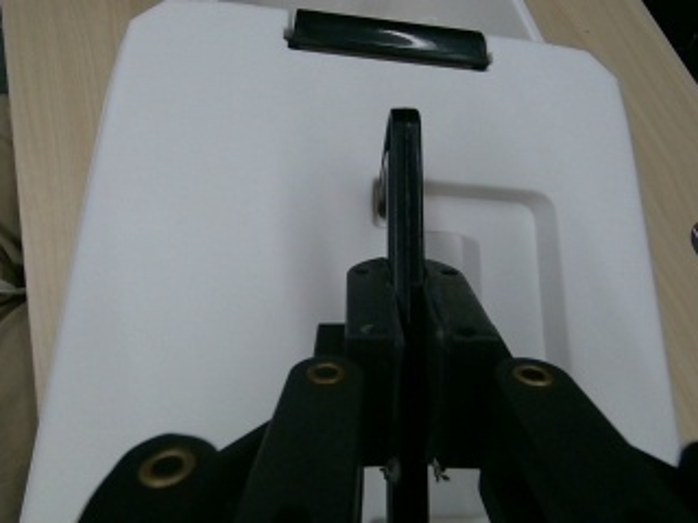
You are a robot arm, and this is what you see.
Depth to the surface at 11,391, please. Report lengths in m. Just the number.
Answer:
0.353
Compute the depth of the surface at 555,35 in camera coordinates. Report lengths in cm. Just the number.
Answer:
45.9
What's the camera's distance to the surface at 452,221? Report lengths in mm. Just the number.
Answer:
148
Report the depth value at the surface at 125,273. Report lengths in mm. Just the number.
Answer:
117
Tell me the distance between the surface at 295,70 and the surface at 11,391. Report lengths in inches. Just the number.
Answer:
13.6
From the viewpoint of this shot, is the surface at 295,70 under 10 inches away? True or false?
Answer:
True.
